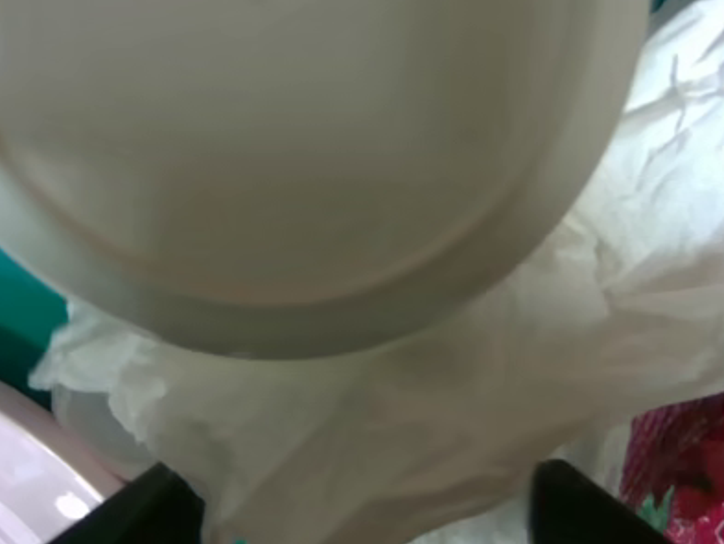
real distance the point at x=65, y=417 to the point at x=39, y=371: 0.5 in
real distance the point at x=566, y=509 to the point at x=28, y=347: 4.7 in
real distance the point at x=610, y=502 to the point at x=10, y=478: 5.1 in
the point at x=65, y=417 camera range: 5.1 in
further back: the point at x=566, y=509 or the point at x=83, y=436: the point at x=83, y=436
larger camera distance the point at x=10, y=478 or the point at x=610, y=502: the point at x=10, y=478
